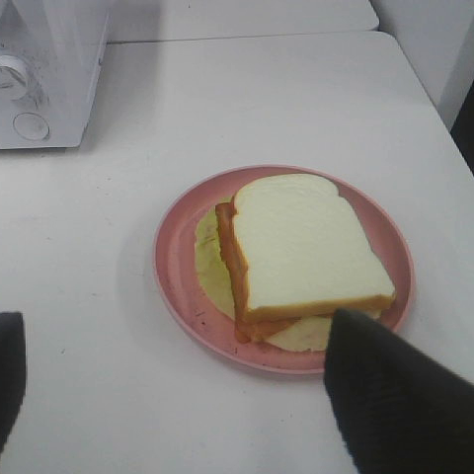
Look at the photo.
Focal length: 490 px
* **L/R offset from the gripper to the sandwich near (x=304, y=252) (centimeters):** right 10
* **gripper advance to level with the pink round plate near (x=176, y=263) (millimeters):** 286
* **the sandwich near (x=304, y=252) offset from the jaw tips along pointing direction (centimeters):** 24
